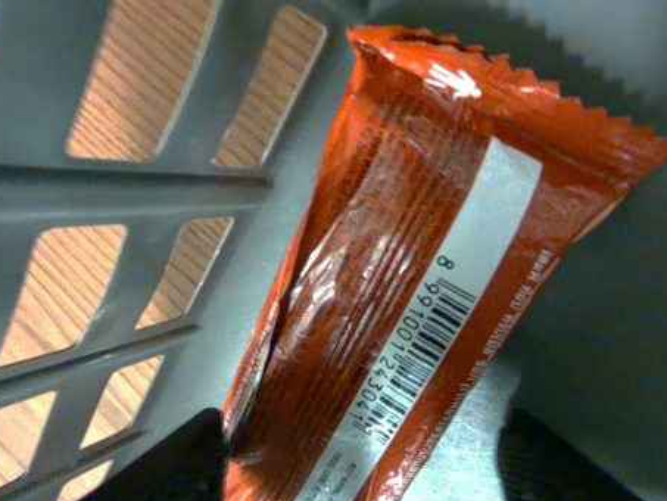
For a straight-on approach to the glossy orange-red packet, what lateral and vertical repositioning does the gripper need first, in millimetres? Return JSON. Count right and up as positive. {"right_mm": 19, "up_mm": 52}
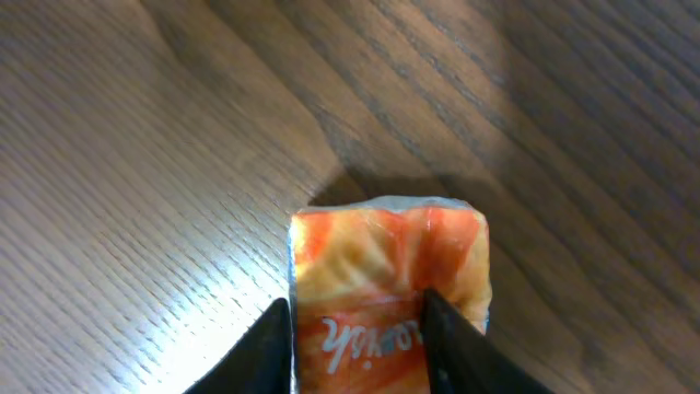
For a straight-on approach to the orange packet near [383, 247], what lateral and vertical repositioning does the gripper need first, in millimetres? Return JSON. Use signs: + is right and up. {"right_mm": 9, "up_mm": 25}
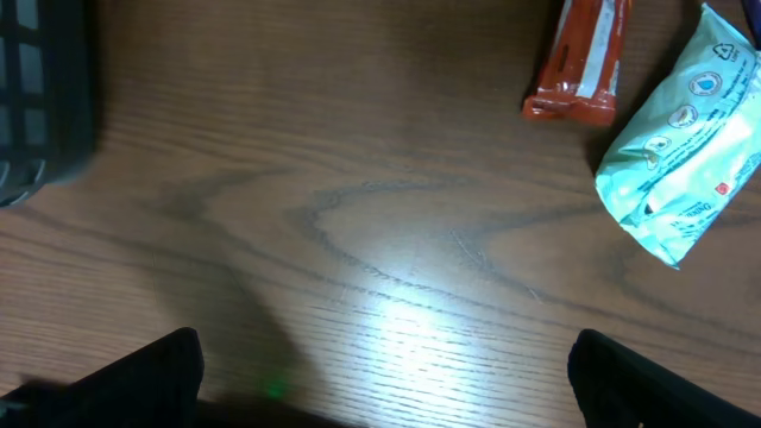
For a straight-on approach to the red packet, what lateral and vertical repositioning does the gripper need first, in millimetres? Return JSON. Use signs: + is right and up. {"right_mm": 111, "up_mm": 36}
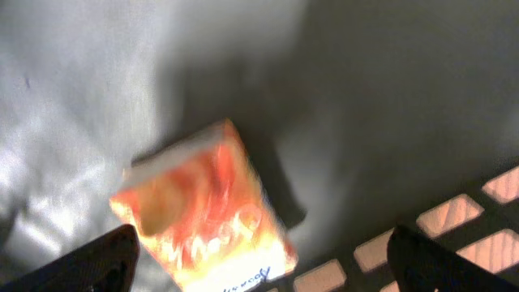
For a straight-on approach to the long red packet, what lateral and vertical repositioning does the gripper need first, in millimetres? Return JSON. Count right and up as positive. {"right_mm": -24, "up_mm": 11}
